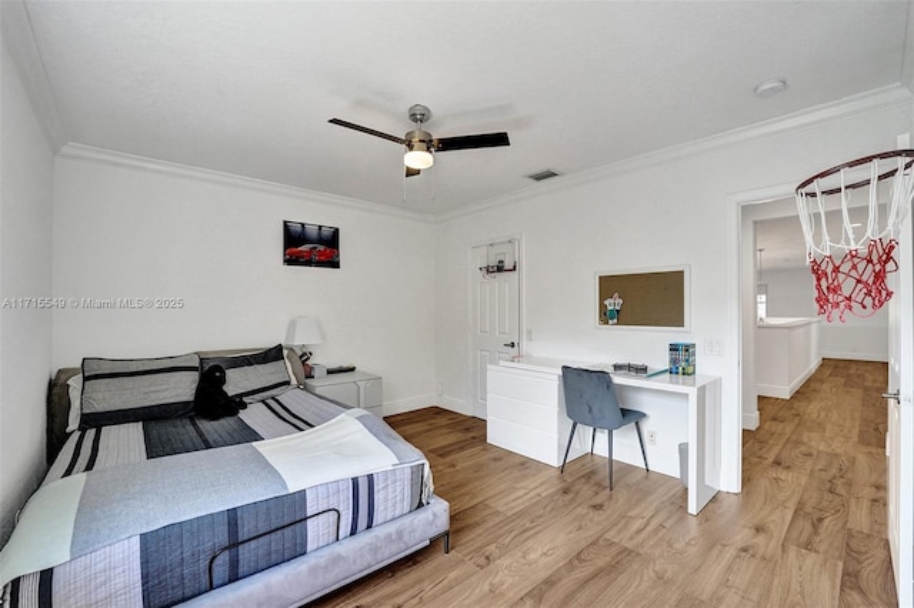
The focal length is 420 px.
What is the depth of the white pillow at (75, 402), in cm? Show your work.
Opposite edges: (74, 375), (73, 431)
Physical span ~ 37.0 cm
Apparent span = sqrt((74 - 73)**2 + (431 - 375)**2) = 56 px
Distance from the camera = focal length * physical span / apparent span = 420 * 37.0 / 56 = 277.5 cm
